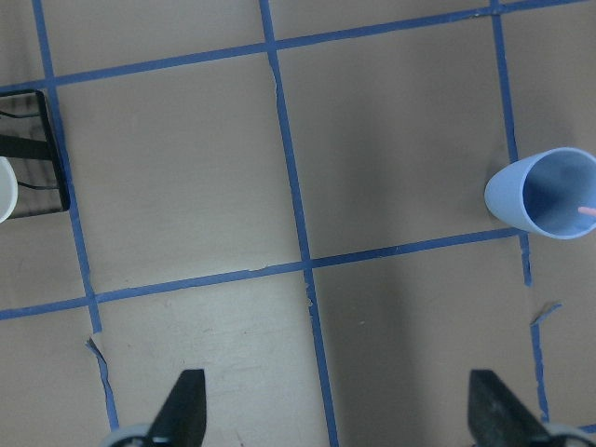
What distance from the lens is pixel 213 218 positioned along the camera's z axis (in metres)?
0.476

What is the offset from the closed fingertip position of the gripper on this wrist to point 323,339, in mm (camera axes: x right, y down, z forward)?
(14, 71, 325)

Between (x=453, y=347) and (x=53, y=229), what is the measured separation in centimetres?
46.5

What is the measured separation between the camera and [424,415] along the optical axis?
1.611 feet

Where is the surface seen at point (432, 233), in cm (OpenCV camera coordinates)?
(14.6, 0.9, 47.8)

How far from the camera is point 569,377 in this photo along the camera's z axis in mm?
489

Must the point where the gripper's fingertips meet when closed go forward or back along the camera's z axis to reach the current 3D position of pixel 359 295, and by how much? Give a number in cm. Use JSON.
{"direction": "forward", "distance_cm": 32.2}

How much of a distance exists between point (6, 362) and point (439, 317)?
1.610 feet

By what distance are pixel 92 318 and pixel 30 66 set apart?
0.283 metres

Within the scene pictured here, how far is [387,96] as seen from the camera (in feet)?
1.537

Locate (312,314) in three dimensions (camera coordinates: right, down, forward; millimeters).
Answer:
(13, 100, 483)

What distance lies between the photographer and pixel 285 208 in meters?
0.476

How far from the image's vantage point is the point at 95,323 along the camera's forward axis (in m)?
0.483

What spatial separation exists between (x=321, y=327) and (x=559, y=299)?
0.268m

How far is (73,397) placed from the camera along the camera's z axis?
48.8 cm

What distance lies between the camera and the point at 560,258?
0.480 metres

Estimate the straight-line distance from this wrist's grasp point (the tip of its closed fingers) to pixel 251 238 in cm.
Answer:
32.7

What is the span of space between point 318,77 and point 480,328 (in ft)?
1.083

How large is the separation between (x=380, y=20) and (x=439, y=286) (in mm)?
296

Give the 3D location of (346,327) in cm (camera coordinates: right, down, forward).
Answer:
(5.2, 11.5, 48.4)

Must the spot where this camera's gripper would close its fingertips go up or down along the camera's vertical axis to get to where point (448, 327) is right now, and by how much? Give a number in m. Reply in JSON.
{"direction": "down", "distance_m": 0.057}

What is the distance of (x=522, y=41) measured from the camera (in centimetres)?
46.5
